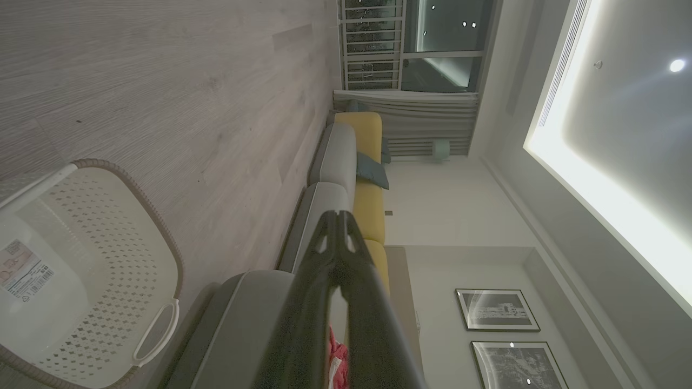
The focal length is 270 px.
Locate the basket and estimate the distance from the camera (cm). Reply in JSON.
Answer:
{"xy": [108, 227], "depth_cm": 43.7}

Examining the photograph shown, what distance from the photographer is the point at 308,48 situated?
2.35 meters

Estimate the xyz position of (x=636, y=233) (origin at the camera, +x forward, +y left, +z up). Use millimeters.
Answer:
(2228, -2649, -434)

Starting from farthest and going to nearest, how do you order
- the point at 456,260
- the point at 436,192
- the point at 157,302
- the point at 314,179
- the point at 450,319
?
the point at 436,192 > the point at 456,260 > the point at 450,319 > the point at 314,179 > the point at 157,302

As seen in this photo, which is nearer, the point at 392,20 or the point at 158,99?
the point at 158,99

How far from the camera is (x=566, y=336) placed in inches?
95.83

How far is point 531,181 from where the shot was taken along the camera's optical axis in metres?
3.63

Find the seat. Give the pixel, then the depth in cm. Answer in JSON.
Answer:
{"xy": [237, 324], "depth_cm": 67.7}

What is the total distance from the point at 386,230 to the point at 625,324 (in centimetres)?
228.1

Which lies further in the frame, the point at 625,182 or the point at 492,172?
the point at 492,172

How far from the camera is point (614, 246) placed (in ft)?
7.90

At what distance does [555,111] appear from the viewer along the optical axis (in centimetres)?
330.1

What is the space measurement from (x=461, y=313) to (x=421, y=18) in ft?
13.60

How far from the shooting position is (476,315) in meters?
2.66

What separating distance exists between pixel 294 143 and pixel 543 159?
10.868 feet

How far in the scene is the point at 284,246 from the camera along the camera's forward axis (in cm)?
161.4

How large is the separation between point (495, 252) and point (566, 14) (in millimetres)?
2825

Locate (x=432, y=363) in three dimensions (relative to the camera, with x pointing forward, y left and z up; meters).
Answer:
(2.300, -0.793, -1.591)

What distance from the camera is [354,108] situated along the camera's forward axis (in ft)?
12.59
